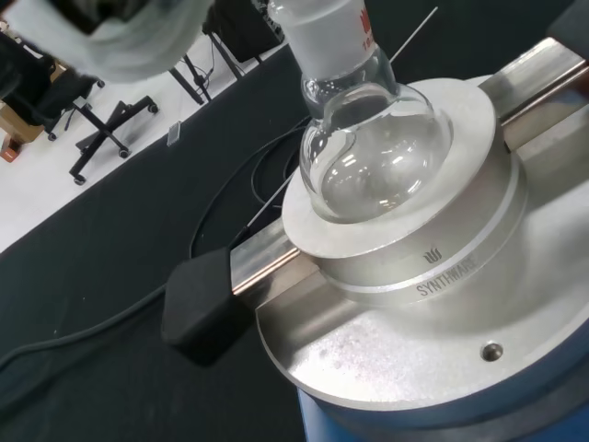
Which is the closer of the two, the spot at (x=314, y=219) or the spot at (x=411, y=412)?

spot at (x=411, y=412)

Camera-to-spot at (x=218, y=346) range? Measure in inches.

8.0

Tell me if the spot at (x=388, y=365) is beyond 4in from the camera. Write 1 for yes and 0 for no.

1

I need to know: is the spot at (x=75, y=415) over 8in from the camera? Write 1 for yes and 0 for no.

1

